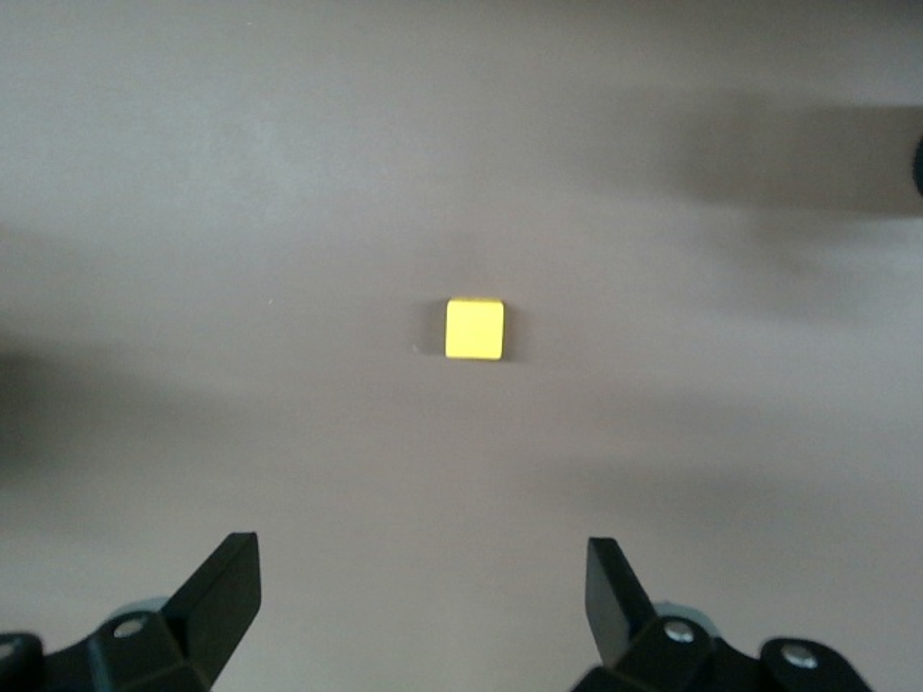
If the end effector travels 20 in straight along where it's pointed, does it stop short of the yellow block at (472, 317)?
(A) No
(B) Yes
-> (A) No
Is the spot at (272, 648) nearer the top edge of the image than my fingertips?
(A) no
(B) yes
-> (A) no
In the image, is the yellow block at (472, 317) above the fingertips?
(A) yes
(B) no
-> (A) yes
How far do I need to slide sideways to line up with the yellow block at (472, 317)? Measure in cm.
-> 2.0 cm right
